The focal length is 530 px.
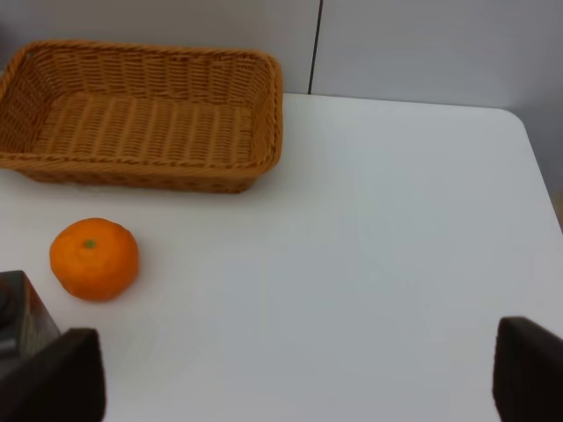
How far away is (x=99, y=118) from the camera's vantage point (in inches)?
23.93

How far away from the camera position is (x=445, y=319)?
0.491 meters

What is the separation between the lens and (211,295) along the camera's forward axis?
492 mm

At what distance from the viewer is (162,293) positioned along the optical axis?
1.609 feet

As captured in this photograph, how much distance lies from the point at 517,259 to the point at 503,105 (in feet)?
0.779

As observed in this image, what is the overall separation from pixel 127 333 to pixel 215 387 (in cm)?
9.2

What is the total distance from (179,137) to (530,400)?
541mm

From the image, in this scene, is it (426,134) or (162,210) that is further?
(426,134)

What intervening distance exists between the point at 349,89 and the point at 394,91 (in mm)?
56

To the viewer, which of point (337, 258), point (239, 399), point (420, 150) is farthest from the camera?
point (420, 150)

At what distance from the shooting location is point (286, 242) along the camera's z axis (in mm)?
535

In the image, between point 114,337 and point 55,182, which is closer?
point 114,337

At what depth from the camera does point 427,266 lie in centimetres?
52.6

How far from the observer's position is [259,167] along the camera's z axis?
50.1cm

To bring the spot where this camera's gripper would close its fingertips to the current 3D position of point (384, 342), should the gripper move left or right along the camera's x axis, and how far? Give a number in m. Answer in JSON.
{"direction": "right", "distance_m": 0.088}

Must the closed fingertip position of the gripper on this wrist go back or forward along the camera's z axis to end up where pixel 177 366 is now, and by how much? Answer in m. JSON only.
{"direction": "forward", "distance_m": 0.329}

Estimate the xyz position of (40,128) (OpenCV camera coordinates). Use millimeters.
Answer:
(-268, -96, 598)

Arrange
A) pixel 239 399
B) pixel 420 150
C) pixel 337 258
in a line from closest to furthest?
pixel 239 399 < pixel 337 258 < pixel 420 150

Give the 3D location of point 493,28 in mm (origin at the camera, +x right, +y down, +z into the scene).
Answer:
(236, -206, 594)

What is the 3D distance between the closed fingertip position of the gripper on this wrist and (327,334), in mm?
365

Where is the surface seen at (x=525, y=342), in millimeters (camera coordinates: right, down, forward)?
(48, 25, 105)

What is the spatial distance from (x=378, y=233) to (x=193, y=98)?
0.277m

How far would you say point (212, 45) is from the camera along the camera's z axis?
626mm

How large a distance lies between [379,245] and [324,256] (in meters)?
0.059

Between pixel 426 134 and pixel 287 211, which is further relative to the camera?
pixel 426 134

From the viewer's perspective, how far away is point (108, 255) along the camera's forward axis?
453 mm

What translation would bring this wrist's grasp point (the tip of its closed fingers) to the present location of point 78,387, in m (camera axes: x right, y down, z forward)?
(-0.044, 0.003, -0.014)
